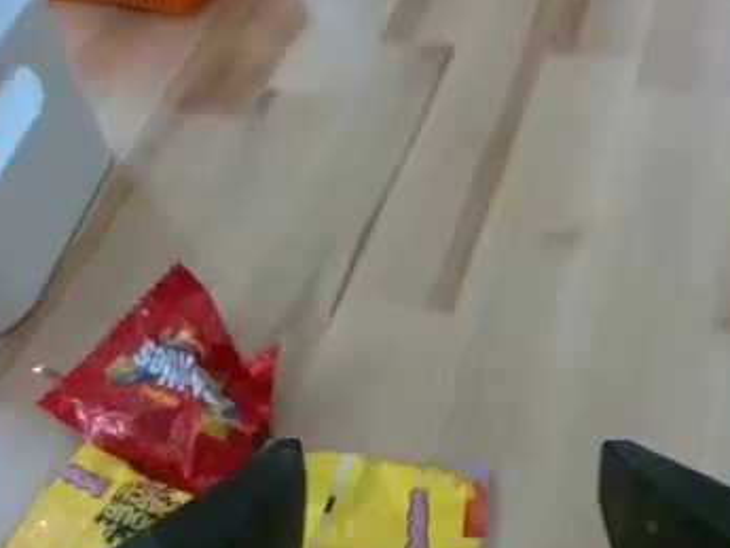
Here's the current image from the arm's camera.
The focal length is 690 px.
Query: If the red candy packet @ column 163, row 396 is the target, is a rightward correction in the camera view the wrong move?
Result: yes
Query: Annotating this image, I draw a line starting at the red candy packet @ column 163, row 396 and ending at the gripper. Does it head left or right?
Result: right
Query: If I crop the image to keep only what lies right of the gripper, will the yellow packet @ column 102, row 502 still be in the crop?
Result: no
